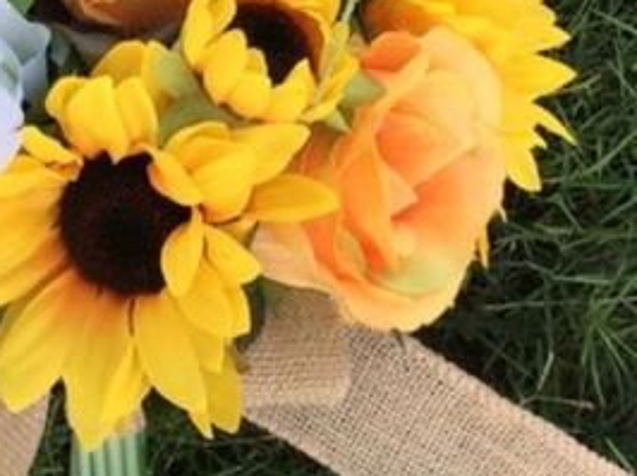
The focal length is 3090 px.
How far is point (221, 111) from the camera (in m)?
0.889
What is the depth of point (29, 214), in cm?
90.6
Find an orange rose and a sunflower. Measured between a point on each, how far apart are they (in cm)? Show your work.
Orange rose: at (401, 185), depth: about 89.7 cm
Sunflower: at (120, 254), depth: about 91.3 cm
Gap in the image plane: about 8.4 cm
Depth gap = 91.3 - 89.7 = 1.6 cm
Distance = sqrt(gap in the image plane^2 + depth gap^2) = sqrt(8.4^2 + 1.6^2) = 8.6 cm
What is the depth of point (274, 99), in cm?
88.0
